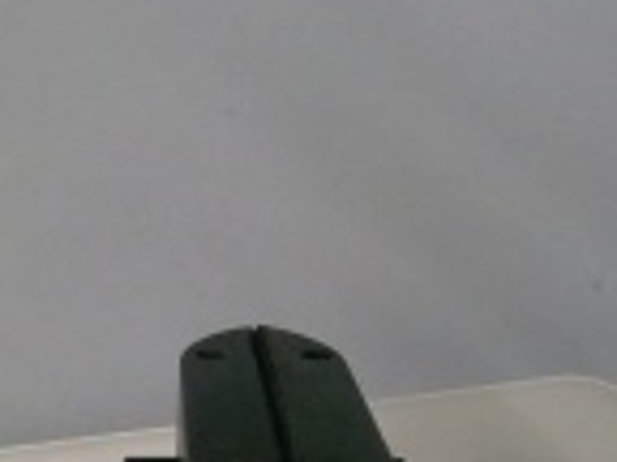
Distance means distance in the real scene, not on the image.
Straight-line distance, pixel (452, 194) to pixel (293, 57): 5.0 cm.
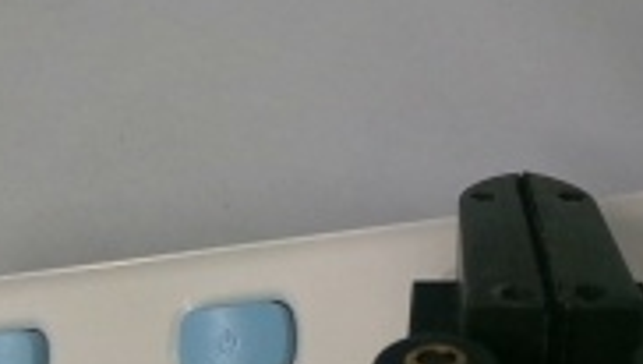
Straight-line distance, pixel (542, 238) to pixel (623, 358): 1.8 cm.
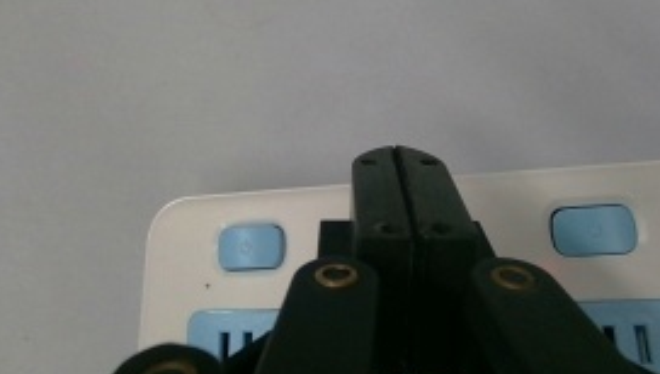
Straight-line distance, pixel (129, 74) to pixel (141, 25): 2.0 cm.
